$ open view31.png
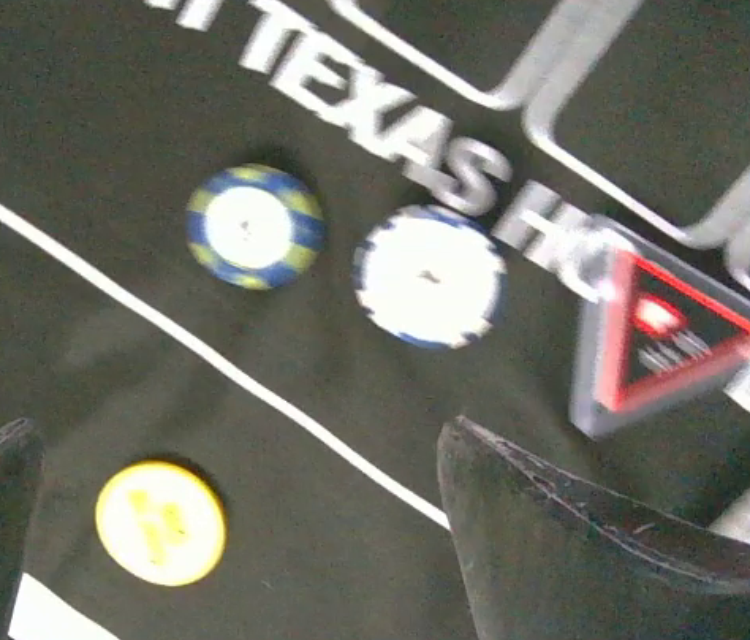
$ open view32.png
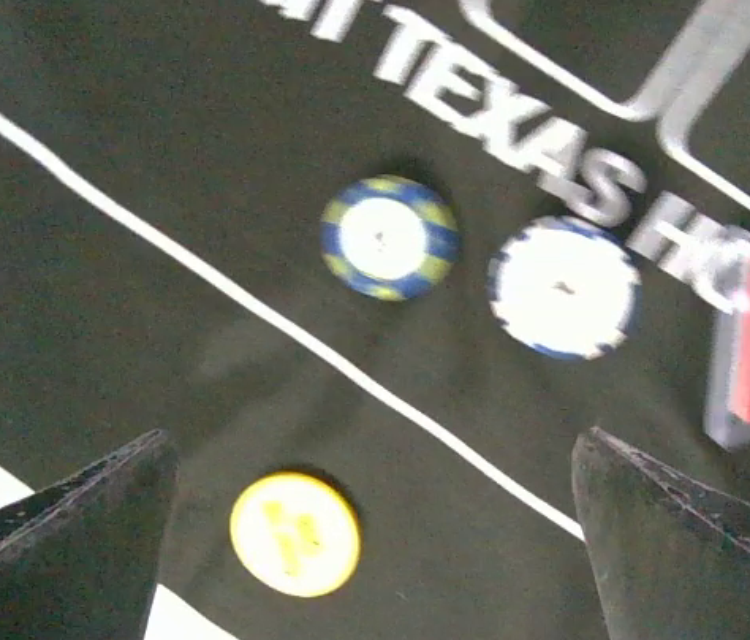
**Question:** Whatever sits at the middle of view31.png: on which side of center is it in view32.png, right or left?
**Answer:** right

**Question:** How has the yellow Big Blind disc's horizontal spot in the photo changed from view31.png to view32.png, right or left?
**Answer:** right

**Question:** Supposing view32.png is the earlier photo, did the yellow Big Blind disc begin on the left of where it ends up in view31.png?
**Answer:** no

